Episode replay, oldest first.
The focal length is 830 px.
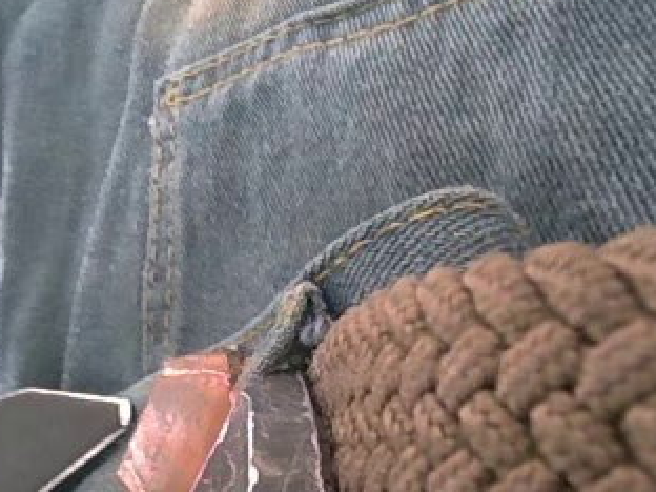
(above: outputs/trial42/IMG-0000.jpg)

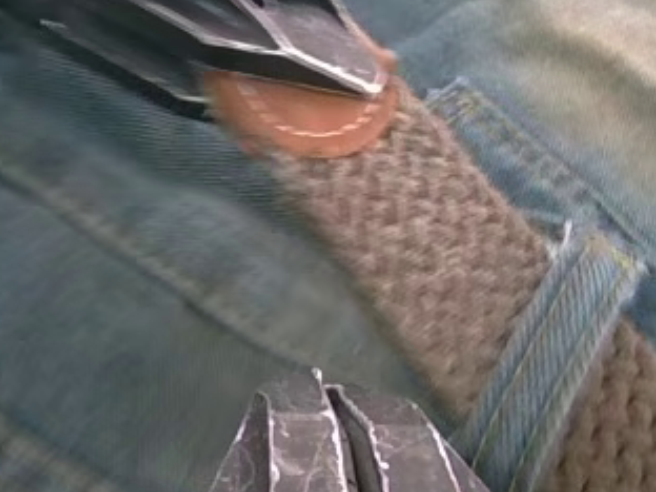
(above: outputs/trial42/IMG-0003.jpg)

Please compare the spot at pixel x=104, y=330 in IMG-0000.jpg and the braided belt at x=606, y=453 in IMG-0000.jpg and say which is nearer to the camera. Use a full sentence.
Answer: Of the spot at pixel x=104, y=330 in IMG-0000.jpg and the braided belt at x=606, y=453 in IMG-0000.jpg, nearest the camera position is the braided belt at x=606, y=453 in IMG-0000.jpg.
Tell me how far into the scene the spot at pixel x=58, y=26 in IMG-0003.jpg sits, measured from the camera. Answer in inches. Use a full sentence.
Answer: The range from the camera to the spot at pixel x=58, y=26 in IMG-0003.jpg is 4.7 inches.
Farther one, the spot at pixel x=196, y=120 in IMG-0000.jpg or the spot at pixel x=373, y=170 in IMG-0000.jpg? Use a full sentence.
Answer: Comparing the spot at pixel x=196, y=120 in IMG-0000.jpg with the spot at pixel x=373, y=170 in IMG-0000.jpg, the object at greater depth is the spot at pixel x=196, y=120 in IMG-0000.jpg.
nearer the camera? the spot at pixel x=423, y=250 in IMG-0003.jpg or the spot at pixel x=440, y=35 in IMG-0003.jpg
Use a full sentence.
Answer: Comparing the spot at pixel x=423, y=250 in IMG-0003.jpg with the spot at pixel x=440, y=35 in IMG-0003.jpg, the nearer to the camera is the spot at pixel x=423, y=250 in IMG-0003.jpg.
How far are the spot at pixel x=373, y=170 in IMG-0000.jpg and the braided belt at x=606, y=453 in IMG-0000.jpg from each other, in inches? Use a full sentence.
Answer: Taking depth into account, the spot at pixel x=373, y=170 in IMG-0000.jpg and the braided belt at x=606, y=453 in IMG-0000.jpg are 3.2 inches apart.
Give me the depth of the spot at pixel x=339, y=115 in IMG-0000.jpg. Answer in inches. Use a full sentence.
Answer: Looking through the camera, the spot at pixel x=339, y=115 in IMG-0000.jpg is about 5.6 inches away.
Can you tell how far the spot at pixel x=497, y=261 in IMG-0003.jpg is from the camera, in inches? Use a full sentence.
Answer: The photo places the spot at pixel x=497, y=261 in IMG-0003.jpg at a depth of 5.2 inches.
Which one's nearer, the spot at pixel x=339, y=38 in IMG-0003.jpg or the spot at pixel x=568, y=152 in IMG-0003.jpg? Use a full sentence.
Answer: Between the spot at pixel x=339, y=38 in IMG-0003.jpg and the spot at pixel x=568, y=152 in IMG-0003.jpg, the one that comes first in depth is the spot at pixel x=339, y=38 in IMG-0003.jpg.
